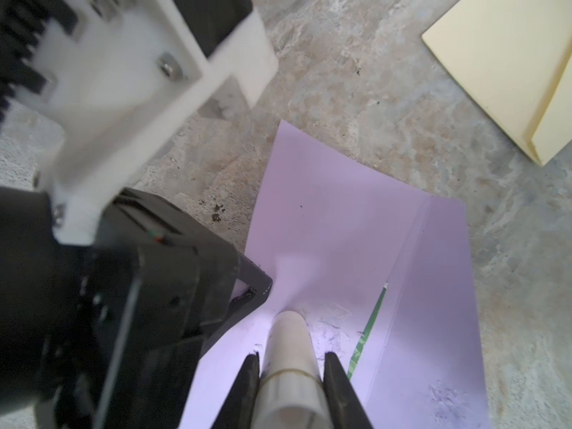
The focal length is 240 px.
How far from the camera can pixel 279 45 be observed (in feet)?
0.571

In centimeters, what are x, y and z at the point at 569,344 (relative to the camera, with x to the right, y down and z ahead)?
(17.8, 7.6, 14.6)

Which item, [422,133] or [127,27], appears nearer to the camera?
[127,27]

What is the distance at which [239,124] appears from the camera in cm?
16.8

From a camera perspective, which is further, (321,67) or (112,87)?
(321,67)

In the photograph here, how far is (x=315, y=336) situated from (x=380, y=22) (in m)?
0.201

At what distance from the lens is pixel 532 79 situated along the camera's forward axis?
0.533 ft

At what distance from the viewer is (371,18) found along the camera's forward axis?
174 millimetres

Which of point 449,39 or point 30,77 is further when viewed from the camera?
point 449,39

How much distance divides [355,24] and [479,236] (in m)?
0.157

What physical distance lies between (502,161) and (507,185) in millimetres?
15

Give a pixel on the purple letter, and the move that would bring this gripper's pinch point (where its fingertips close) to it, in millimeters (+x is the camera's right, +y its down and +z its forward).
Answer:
(325, 222), offset (27, -51, 66)

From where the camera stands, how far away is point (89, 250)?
6.0 cm

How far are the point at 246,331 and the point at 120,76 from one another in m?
0.135

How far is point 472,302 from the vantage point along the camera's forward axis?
15.1cm

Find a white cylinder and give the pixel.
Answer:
(289, 334)

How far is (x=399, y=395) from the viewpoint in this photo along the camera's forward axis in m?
0.146

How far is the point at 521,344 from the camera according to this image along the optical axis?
0.147 m

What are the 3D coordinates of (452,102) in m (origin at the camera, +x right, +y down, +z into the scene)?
(0.110, -0.069, 0.165)
